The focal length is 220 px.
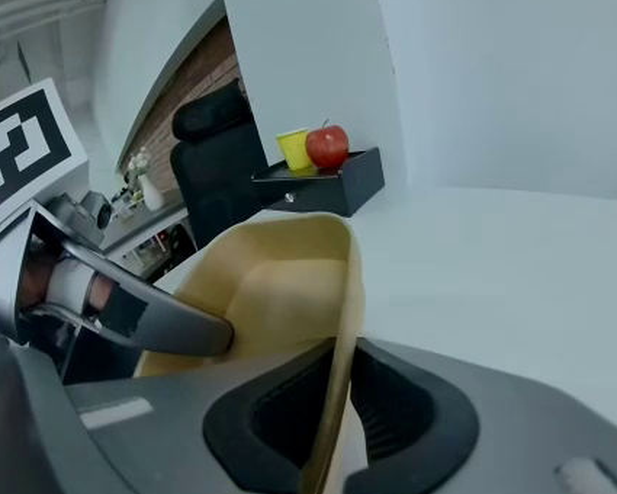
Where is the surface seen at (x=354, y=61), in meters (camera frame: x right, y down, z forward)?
(0.071, -0.329, 0.307)

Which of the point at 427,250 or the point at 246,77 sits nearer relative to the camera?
the point at 427,250

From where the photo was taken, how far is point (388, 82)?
11.60 inches

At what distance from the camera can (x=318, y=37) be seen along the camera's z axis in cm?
31.6

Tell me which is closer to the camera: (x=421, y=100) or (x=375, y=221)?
(x=375, y=221)

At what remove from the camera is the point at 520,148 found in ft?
0.98

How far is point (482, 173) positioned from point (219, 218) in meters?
0.90

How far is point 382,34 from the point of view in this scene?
0.25 meters

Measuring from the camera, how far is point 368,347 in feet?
0.30

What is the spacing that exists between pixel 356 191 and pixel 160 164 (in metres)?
2.28

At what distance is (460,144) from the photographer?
37.9 cm

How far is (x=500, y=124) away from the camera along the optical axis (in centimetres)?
30.2

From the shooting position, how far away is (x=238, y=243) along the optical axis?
169 mm

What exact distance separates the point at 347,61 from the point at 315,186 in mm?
244

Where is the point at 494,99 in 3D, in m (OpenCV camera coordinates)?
(0.360, -0.294, 0.282)

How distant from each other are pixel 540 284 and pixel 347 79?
0.43 meters

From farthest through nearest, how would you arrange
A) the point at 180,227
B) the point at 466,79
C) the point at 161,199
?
1. the point at 180,227
2. the point at 161,199
3. the point at 466,79

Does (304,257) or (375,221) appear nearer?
(304,257)

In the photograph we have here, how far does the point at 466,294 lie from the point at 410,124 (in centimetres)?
32.0

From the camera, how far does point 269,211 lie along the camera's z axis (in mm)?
476

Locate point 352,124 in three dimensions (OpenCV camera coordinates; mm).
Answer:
(80, -240, 384)

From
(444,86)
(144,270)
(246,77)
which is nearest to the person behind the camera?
(444,86)

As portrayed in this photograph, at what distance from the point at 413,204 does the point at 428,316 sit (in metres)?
0.21
